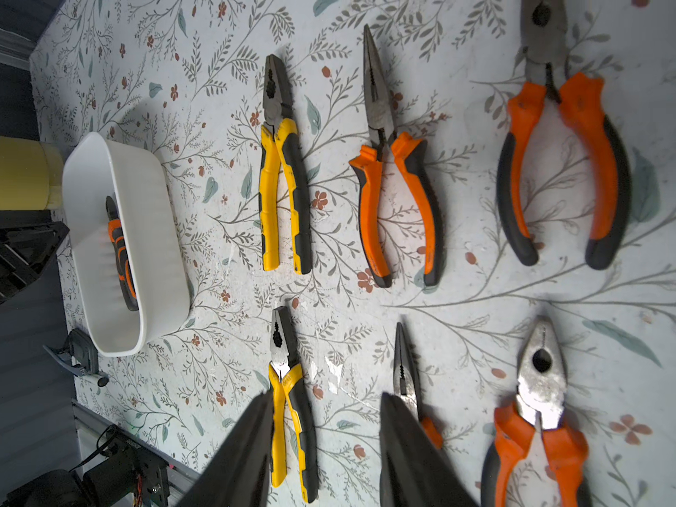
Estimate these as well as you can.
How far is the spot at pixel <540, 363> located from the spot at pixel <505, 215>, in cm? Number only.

8.1

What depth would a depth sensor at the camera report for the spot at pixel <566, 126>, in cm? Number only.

15.7

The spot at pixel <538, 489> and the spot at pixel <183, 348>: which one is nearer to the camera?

spot at pixel <538, 489>

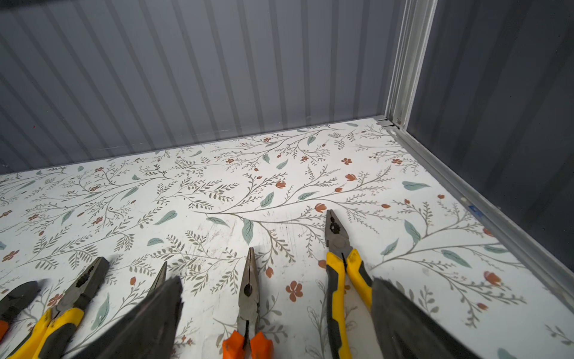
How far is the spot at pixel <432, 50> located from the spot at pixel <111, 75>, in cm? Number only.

65.7

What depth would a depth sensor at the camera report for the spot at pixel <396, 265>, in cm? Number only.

20.0

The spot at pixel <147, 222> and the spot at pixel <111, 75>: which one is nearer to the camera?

spot at pixel <147, 222>

